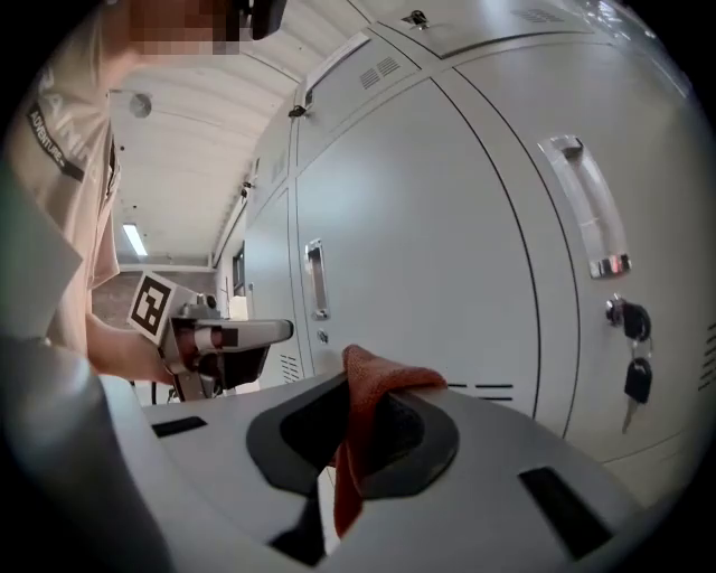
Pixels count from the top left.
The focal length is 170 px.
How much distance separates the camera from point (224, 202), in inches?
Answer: 78.4 in
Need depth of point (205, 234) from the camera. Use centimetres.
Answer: 254.1 cm
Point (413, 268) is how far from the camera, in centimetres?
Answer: 14.4 cm
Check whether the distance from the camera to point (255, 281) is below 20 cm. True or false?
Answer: False
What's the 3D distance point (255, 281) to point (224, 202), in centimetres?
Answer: 271.6 cm
